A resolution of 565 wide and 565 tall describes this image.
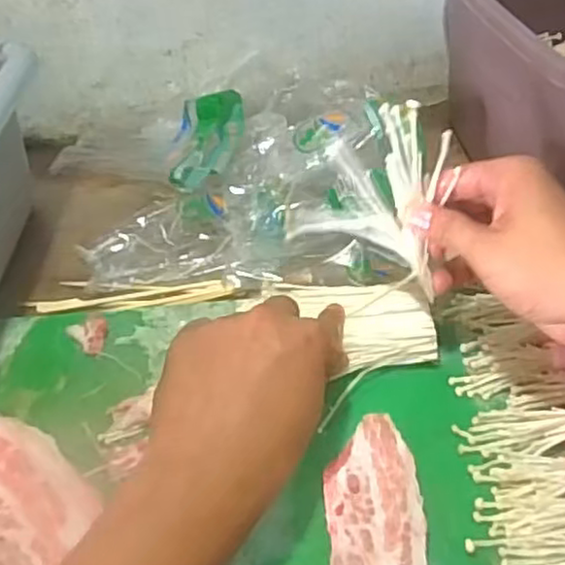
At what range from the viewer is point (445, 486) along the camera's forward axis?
0.403 m

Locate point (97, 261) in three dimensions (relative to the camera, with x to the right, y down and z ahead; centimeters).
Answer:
(-14.6, -1.9, 59.4)

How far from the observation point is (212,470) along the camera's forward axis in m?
0.327

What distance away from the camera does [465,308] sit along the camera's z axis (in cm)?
49.8

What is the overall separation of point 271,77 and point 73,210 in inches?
9.56

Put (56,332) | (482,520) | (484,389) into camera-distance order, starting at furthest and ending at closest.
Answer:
(56,332) → (484,389) → (482,520)

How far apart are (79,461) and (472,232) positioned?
0.267 m

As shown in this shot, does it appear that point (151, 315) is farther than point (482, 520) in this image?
Yes

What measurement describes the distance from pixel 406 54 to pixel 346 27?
7.6 cm

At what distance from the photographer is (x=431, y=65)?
29.66 inches

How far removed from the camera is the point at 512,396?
0.435m

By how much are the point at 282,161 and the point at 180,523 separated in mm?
387

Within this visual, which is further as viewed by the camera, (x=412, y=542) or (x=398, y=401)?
(x=398, y=401)

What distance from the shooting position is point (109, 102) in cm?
75.0

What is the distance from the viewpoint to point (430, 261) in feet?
1.403

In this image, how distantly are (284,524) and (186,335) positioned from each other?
0.385 ft

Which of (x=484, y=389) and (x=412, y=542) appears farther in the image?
(x=484, y=389)

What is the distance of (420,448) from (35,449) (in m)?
0.222

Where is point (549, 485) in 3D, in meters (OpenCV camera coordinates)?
(0.149, 0.113, 0.381)

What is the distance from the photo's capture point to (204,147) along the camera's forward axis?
0.665 metres

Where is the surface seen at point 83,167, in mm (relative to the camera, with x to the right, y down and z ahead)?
(-192, -115, 718)

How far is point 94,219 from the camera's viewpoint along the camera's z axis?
663 mm

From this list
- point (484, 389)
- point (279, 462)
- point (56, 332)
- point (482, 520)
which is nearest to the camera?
point (279, 462)
